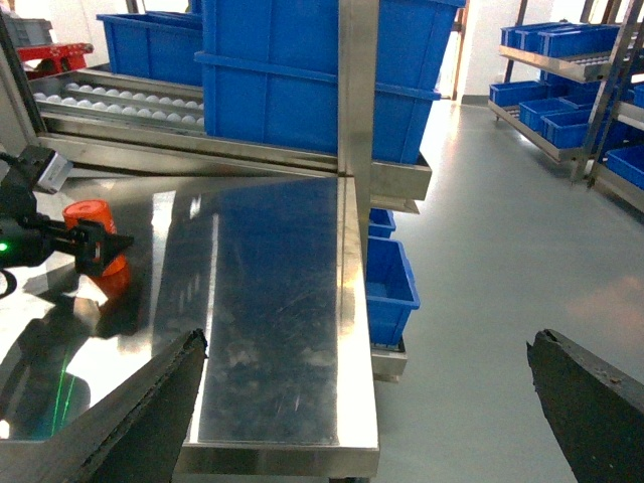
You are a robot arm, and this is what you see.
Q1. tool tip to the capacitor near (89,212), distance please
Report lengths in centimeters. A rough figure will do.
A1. 45 centimeters

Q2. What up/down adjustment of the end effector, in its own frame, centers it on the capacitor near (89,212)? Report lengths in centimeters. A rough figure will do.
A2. 12 centimeters down

